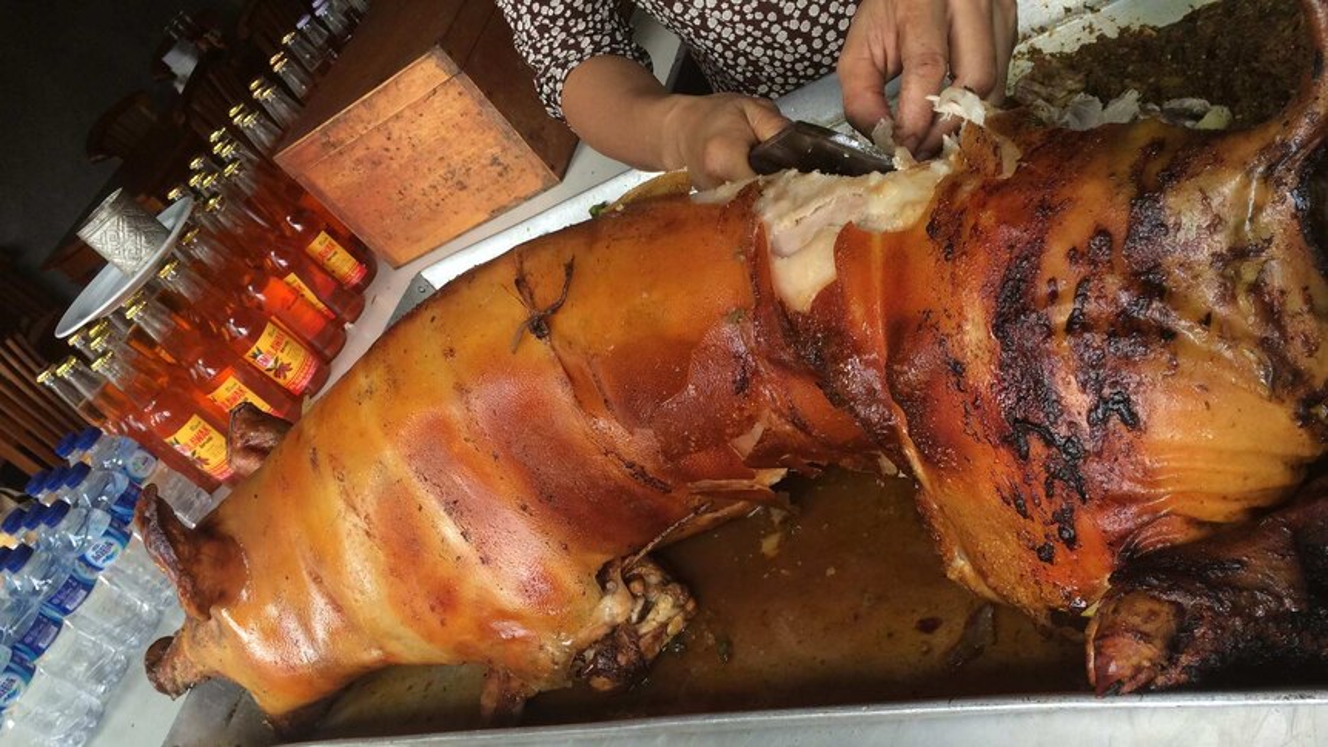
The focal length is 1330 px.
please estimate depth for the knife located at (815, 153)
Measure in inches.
Its depth is about 41.1 inches.
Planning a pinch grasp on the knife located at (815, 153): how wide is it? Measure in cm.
3.5 centimetres wide.
